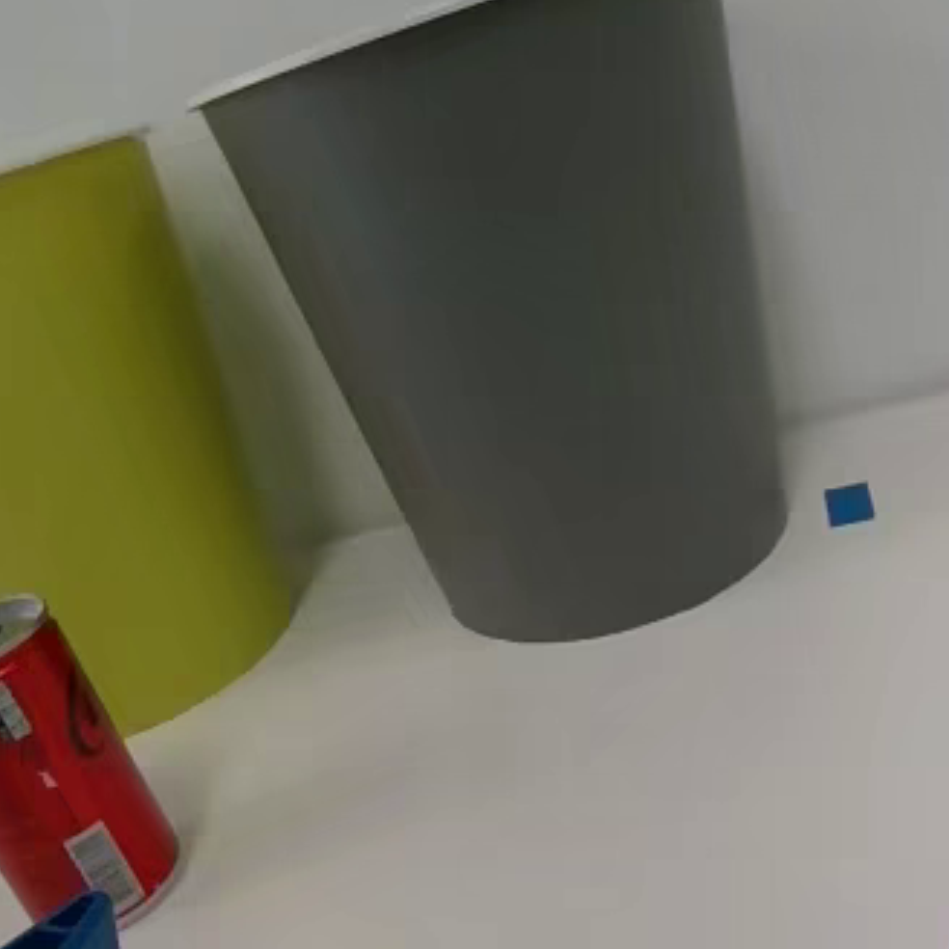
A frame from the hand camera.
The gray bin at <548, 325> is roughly 16.8cm across.
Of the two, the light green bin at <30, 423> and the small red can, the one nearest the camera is the small red can.
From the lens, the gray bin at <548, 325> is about 38.9cm away.
